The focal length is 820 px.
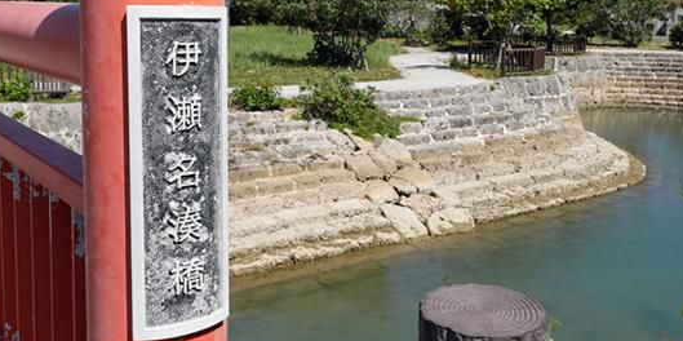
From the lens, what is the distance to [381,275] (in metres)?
10.5

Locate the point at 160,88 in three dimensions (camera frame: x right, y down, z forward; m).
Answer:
(-0.27, -0.12, 1.24)

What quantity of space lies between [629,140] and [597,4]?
1164 centimetres

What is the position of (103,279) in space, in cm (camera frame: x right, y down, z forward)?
(-36, 17, 131)

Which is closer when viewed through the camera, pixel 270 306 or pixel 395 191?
pixel 270 306

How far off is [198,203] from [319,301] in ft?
27.8

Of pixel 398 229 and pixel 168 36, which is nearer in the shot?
pixel 168 36

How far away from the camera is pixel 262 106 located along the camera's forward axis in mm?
12460

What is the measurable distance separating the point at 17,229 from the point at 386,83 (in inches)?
553

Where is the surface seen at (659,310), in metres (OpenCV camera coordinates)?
(3.54, 1.57, 8.93)

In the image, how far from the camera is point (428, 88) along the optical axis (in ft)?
49.3

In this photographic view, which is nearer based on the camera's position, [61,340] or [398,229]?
[61,340]

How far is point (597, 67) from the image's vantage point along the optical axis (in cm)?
2436

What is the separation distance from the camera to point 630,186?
14.9 m

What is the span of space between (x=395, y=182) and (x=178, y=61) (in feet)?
37.7

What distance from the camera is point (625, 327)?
8542mm

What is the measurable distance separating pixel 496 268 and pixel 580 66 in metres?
15.1

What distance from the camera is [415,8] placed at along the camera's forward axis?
2412 centimetres

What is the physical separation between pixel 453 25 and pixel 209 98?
24.8m

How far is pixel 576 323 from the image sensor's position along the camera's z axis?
8.74m

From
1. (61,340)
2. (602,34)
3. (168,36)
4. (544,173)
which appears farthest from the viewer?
(602,34)

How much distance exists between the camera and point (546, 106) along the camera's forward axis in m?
16.4

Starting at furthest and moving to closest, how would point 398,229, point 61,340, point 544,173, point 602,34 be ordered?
point 602,34
point 544,173
point 398,229
point 61,340
